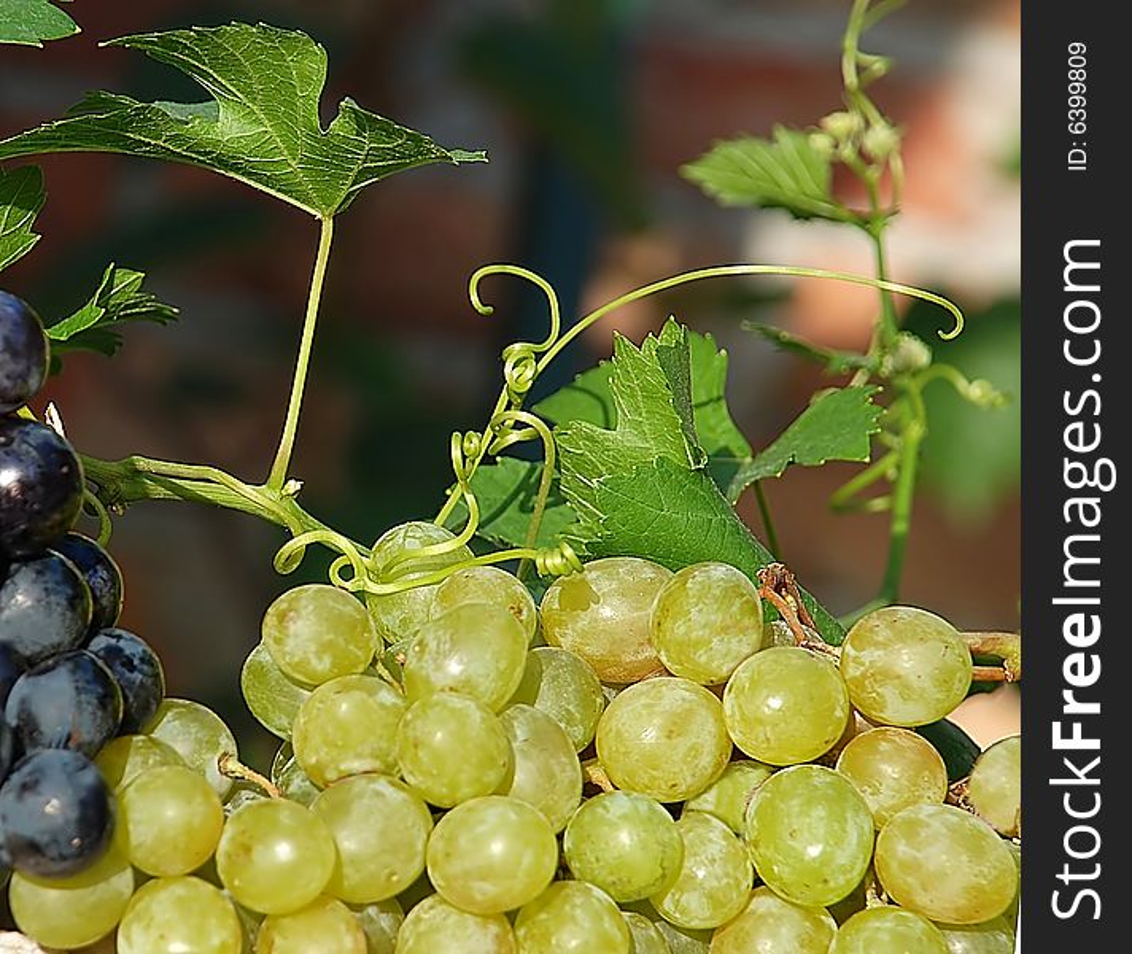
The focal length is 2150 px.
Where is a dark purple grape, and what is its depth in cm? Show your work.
Location: (131, 674)
Opposite edges: (113, 630), (148, 724)
Size in the image = sqrt((148 - 113)^2 + (724 - 630)^2) = 100 px
Physical size ≈ 1.4 cm
Distance from the camera = focal length * physical size / size in the image = 2150 * 1.4 / 100 = 30.1 cm
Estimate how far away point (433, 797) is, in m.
0.300
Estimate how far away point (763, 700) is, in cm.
30.8
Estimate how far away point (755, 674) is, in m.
0.312
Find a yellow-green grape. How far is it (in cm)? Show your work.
Location: (945, 865)
Opposite edges: (880, 835), (1013, 895)
Size in the image = sqrt((1013 - 880)^2 + (895 - 835)^2) = 146 px
Physical size ≈ 2.1 cm
Distance from the camera = focal length * physical size / size in the image = 2150 * 2.1 / 146 = 30.9 cm
